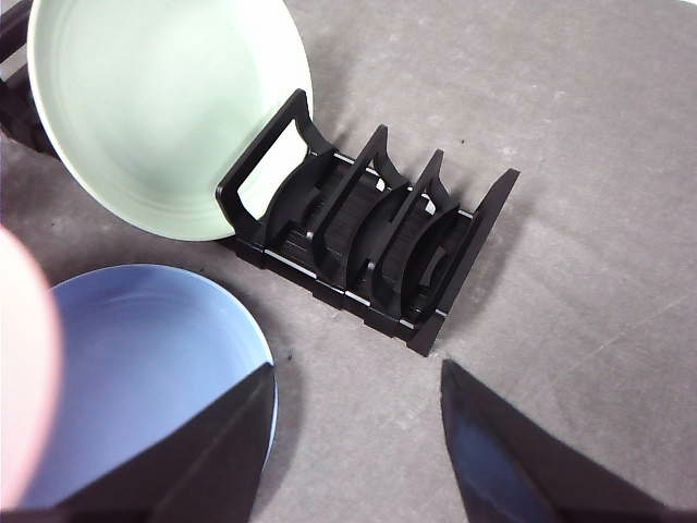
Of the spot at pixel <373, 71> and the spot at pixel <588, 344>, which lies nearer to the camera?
The spot at pixel <588, 344>.
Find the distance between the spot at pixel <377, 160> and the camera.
Depth: 359 millimetres.
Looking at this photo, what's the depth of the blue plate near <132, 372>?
329 millimetres.
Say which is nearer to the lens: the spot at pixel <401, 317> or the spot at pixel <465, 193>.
That's the spot at pixel <401, 317>.
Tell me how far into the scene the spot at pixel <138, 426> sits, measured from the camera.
That's 314 millimetres.
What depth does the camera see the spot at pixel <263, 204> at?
Around 378 millimetres.
